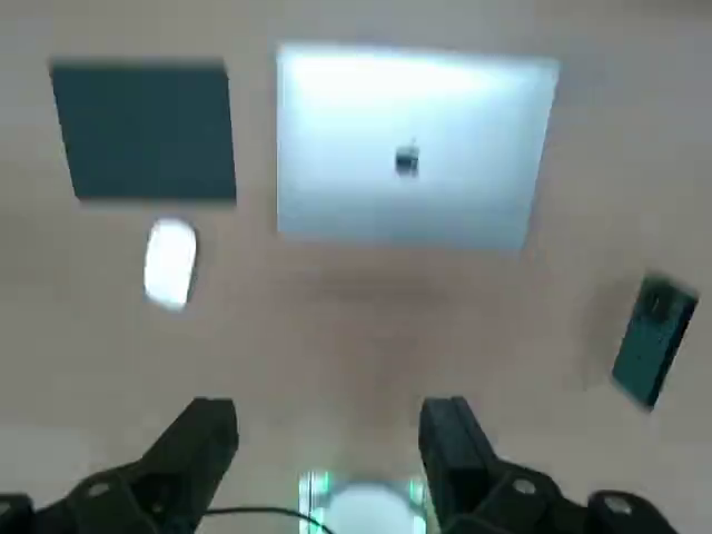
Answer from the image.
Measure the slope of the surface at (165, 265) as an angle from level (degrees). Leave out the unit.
1
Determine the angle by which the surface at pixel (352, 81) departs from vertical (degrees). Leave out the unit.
89
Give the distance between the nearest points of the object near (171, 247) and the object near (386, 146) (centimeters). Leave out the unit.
10.4
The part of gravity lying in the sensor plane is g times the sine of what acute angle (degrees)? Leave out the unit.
19
